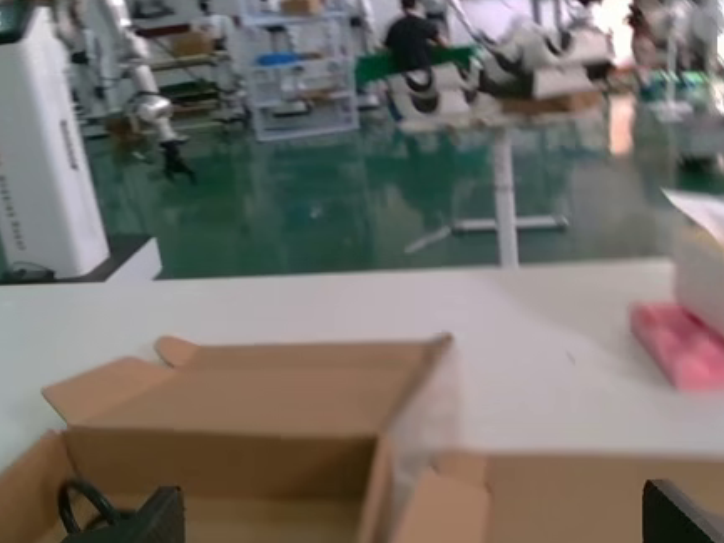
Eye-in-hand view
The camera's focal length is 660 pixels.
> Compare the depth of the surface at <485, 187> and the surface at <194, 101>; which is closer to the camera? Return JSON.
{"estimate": "surface at <485, 187>"}
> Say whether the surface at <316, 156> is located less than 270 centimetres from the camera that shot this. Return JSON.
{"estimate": false}
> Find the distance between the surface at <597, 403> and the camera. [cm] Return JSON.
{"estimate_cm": 50}
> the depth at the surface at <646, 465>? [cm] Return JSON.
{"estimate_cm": 42}
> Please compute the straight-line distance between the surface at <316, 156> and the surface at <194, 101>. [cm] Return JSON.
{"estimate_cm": 152}
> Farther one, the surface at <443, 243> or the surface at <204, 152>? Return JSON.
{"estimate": "surface at <204, 152>"}
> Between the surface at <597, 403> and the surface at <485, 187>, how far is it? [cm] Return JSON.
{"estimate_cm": 330}
